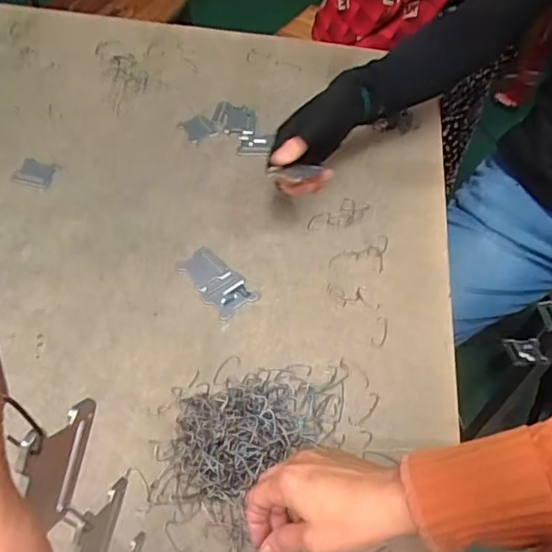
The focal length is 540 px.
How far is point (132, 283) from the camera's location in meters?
0.57

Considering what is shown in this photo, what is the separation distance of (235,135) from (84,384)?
0.40 m

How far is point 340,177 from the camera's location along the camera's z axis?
0.70 m

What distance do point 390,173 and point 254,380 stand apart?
0.35 meters

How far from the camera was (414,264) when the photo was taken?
615 millimetres

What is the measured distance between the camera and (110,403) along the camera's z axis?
47.8 cm

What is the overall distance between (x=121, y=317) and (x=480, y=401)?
1189 mm

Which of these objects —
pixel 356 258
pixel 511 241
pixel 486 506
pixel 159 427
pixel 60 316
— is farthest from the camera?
pixel 511 241

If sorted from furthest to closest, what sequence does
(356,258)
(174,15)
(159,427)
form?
(174,15) → (356,258) → (159,427)

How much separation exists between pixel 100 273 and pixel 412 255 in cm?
35.1

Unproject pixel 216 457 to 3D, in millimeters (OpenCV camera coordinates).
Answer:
(-49, 148, 438)

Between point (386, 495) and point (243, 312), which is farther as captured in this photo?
point (243, 312)

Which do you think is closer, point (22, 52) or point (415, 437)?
point (415, 437)

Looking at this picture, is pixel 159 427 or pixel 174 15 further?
pixel 174 15

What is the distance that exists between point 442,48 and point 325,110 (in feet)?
0.62

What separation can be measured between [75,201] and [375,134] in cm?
41.3

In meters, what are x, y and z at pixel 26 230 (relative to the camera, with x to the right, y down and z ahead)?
(-0.280, -0.051, 0.603)

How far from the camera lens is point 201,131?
745 mm

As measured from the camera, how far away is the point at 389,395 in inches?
20.16

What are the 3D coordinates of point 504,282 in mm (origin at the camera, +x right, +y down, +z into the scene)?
(325, 9, 760)

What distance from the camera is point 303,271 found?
60.0cm

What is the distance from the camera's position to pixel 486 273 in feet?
2.48

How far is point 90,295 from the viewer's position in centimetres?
56.4
